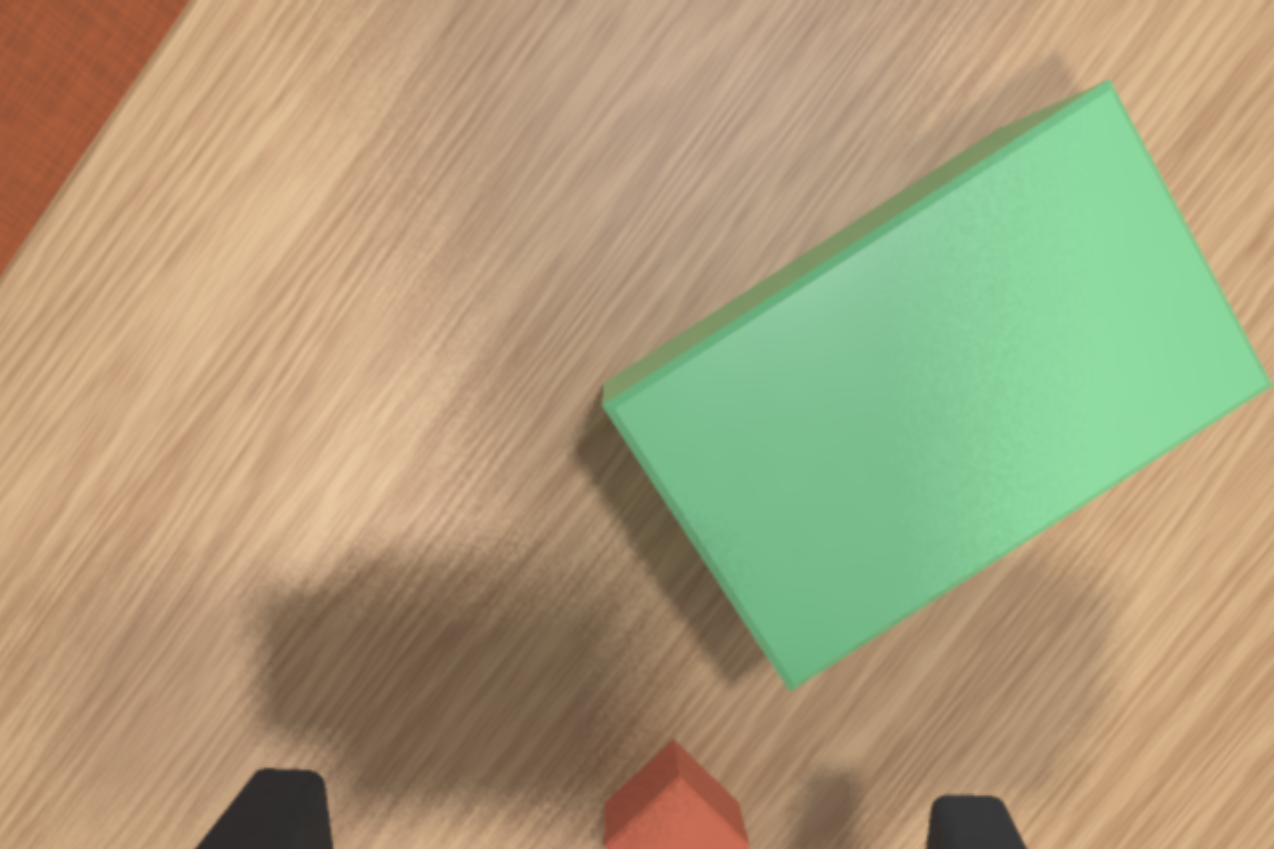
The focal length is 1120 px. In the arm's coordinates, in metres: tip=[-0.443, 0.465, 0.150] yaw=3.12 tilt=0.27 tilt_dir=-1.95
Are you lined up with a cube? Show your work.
Cube: pixel (673, 826)
Spot straight below the gripper: (621, 682)
Error right in the image ≈ 0.009 m
Error up in the image ≈ -0.020 m
Image right, in the arm's axes = (cos(yaw), sin(yaw)) = (cos(3.12), sin(3.12)) = (-1.000, 0.022)
Image up, in the arm's axes = (-sin(yaw), cos(yaw)) = (-0.022, -1.000)
Move = error right · image right + error up · image up = 0.009 · (-1.000, 0.022) + (-0.020) · (-0.022, -1.000) = (-0.009, 0.020) m
New position = tip + move = (-0.443, 0.465) + (-0.009, 0.020) = (-0.452, 0.485) m
Distance to move = √((-0.009)² + 0.020²) = 0.022 m
Lined up (within 0.02 m)? 0.022 ≥ 0.02, so no
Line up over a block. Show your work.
Block: pixel (937, 381)
Spot straight below the gripper: (621, 682)
Error right in the image ≈ 0.045 m
Error up in the image ≈ 0.063 m
Image right, in the arm's axes = (cos(yaw), sin(yaw)) = (cos(3.12), sin(3.12)) = (-1.000, 0.022)
Image up, in the arm's axes = (-sin(yaw), cos(yaw)) = (-0.022, -1.000)
Move = error right · image right + error up · image up = 0.045 · (-1.000, 0.022) + 0.063 · (-0.022, -1.000) = (-0.046, -0.062) m
New position = tip + move = (-0.443, 0.465) + (-0.046, -0.062) = (-0.489, 0.403) m
Distance to move = √((-0.046)² + (-0.062)²) = 0.077 m
Lined up before moving (within 0.02 m)? 0.077 ≥ 0.02, so no
